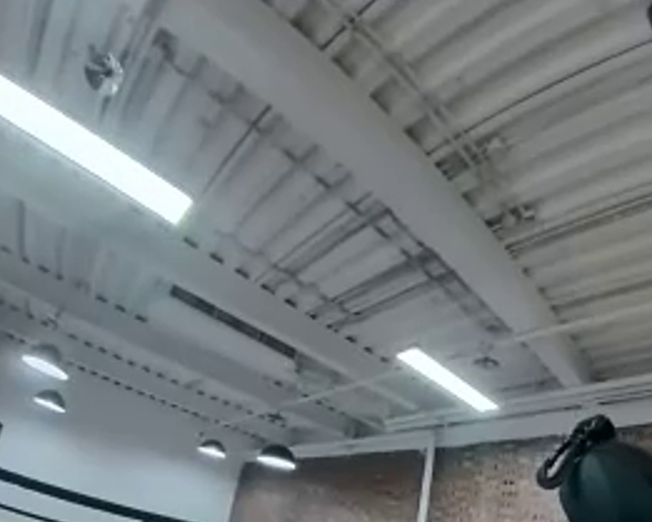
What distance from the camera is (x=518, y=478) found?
3089 millimetres

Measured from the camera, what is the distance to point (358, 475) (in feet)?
15.764

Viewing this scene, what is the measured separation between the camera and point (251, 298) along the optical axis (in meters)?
3.385

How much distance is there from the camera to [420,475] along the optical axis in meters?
4.015

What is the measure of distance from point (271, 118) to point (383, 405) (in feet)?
12.051

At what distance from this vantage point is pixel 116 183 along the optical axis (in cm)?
190.7

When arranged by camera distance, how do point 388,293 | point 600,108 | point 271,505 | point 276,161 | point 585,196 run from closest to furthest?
point 600,108 < point 585,196 < point 276,161 < point 388,293 < point 271,505

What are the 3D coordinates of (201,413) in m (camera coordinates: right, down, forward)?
(-2.125, 2.335, 5.839)

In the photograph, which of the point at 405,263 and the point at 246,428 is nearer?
the point at 405,263

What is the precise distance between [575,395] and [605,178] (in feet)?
7.210

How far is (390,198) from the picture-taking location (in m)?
1.961

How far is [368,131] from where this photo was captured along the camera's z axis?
6.042 ft

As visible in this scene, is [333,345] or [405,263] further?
[333,345]

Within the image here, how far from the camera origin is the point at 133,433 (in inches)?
209.13

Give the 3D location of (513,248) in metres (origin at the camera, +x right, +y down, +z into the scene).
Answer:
(1.234, -0.145, 2.417)

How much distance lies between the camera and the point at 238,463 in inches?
232.50

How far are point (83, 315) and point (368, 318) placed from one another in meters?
3.235

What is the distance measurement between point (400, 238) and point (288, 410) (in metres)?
3.348

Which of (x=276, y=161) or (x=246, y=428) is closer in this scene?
(x=276, y=161)

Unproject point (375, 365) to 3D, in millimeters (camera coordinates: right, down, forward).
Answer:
(525, 1117, 3990)

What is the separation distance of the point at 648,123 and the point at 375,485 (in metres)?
4.883

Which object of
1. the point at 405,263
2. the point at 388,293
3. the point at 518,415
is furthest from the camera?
the point at 518,415

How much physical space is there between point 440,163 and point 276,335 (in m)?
2.086
